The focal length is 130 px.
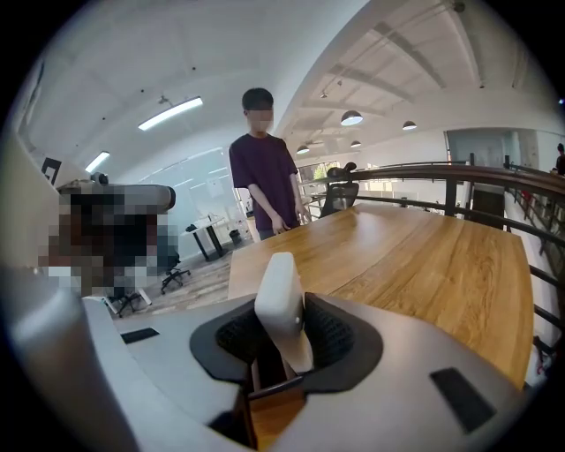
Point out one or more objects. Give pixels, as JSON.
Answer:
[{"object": "white remote control", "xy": [281, 305]}]

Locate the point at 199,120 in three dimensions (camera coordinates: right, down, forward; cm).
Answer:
(-206.8, -259.4, 239.0)

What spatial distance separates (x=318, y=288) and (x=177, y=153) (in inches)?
166.48

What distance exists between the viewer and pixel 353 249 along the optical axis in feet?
1.56

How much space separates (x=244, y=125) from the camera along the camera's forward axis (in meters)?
2.95

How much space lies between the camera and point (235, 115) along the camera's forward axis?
267.9 centimetres

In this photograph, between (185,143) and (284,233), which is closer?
(284,233)

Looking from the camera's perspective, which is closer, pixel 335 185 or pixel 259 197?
pixel 259 197

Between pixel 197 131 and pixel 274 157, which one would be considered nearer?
pixel 274 157

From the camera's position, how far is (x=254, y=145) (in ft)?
2.67

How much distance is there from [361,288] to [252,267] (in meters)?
0.42

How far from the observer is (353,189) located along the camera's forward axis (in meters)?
1.02

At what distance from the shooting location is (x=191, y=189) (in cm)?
308.5

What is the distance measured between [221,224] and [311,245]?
3.46 meters

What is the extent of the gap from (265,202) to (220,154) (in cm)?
335.5

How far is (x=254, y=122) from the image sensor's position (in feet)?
2.40

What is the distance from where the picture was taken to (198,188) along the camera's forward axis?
3144mm

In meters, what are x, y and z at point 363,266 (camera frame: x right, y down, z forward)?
(0.249, 0.122, 0.378)
